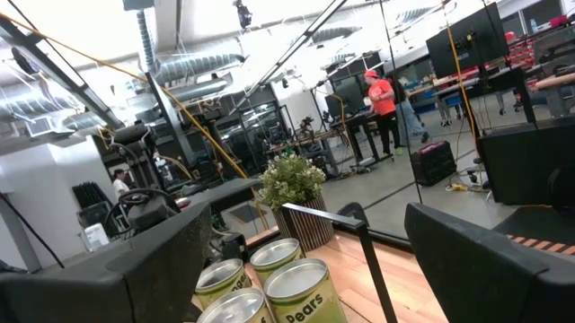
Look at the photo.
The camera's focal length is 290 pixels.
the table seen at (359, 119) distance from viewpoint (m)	4.5
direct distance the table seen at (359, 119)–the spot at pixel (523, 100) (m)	2.2
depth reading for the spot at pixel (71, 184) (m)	4.5
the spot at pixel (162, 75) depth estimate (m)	4.2
